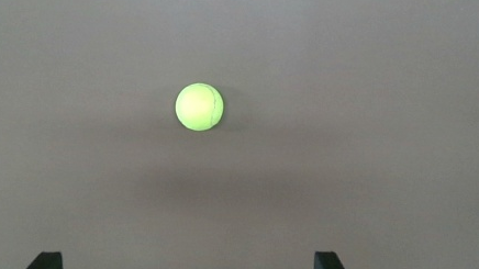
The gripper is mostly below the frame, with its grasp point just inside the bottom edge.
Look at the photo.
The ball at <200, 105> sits 40.9 cm from the gripper's fingertips.
